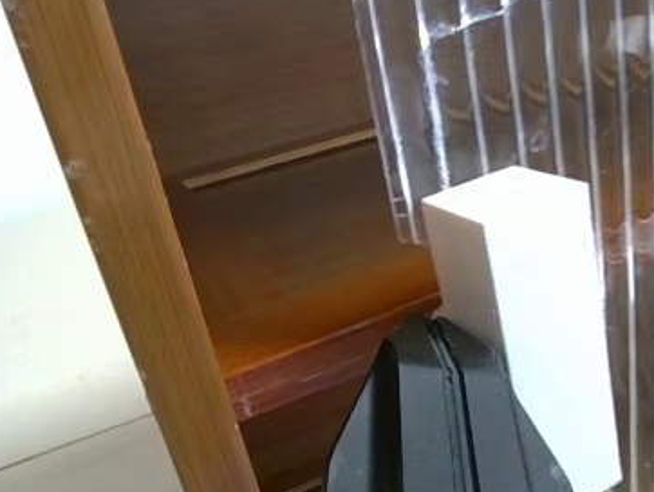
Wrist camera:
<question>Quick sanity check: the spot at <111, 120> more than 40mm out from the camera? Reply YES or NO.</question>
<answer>YES</answer>
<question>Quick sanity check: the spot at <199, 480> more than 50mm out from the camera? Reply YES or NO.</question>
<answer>YES</answer>
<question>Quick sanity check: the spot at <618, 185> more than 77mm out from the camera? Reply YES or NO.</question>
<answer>YES</answer>
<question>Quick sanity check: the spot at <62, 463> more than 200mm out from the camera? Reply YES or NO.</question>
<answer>YES</answer>
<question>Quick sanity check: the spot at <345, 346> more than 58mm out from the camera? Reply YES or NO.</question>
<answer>YES</answer>
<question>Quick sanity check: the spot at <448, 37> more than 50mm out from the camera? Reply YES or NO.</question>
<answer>YES</answer>
